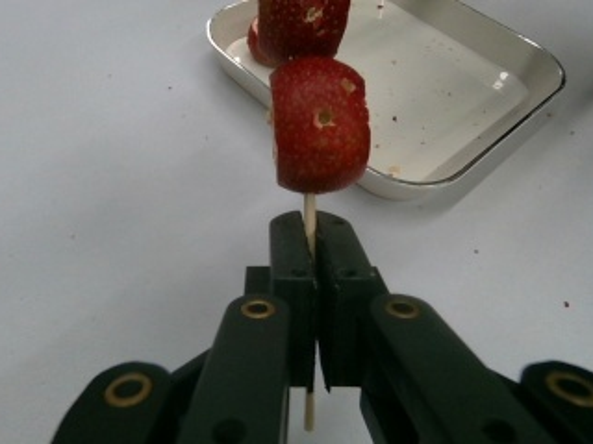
Input: What is the depth value of the surface at 49,137? [centimetres] Number only.
Output: 17.1
Input: Could you estimate how far the surface at 360,317 is from the camera? [centimetres] Number only.
Output: 7.5
Input: Depth reading at the surface at 195,137? [centimetres] Number only.
Output: 18.3
Input: Find which of the surface at 123,41 and the surface at 106,160 lies farther from the camera.
Output: surface at 123,41
